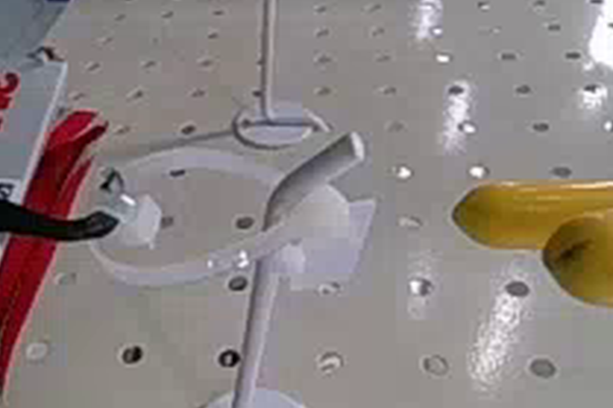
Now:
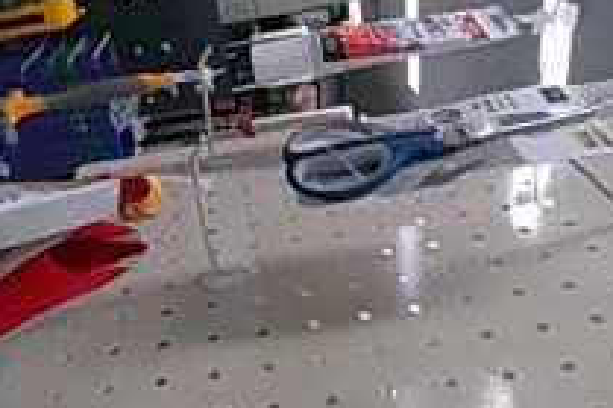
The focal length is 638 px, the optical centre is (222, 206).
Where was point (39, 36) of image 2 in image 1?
out of view
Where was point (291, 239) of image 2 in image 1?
out of view
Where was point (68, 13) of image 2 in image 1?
out of view
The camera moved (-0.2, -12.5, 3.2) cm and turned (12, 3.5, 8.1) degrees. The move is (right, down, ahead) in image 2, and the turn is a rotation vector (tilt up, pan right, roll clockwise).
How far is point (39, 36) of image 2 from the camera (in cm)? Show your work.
In image 1: out of view, so can't triangulate
Depth by eye ≈ 275.4 cm
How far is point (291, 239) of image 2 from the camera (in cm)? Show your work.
In image 1: out of view, so can't triangulate
Depth by eye ≈ 44.0 cm
